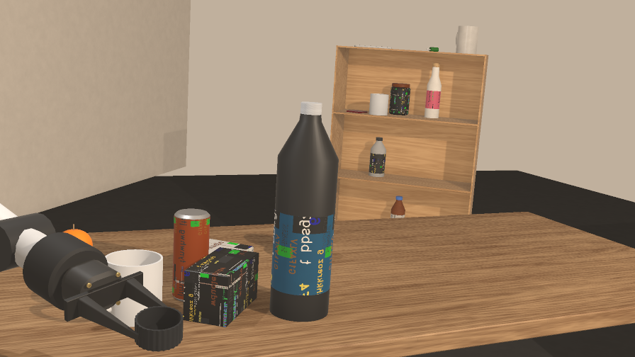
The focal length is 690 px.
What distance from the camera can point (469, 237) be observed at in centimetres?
151.8

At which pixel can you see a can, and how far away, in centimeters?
(188, 244), 101.4 centimeters

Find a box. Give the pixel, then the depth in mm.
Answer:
[220, 286], 942 mm

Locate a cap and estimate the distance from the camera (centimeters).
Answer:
(159, 321), 66.8 centimeters

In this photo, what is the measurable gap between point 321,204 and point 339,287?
234 millimetres

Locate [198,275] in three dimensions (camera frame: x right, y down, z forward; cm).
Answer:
(-16.5, 13.3, 94.8)

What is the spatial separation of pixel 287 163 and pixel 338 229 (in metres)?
0.580

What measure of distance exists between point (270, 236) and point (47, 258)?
74.5 cm

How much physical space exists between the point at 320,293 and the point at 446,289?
0.279 m

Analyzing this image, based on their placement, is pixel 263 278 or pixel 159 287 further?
pixel 263 278

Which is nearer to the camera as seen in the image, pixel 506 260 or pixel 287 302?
pixel 287 302

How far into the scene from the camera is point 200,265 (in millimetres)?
977

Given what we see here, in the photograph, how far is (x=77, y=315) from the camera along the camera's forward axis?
2.200 ft

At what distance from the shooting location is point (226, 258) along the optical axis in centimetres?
101.7

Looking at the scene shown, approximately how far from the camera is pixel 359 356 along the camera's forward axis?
93.1cm

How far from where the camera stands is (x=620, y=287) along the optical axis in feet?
4.064

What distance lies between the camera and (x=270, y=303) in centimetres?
101.7

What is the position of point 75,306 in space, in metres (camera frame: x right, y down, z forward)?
(-0.234, 0.124, 0.665)

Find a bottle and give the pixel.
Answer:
[304,220]

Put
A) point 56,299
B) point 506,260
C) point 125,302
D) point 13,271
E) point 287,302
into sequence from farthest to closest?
point 506,260, point 13,271, point 287,302, point 125,302, point 56,299

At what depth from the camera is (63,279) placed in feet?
2.279
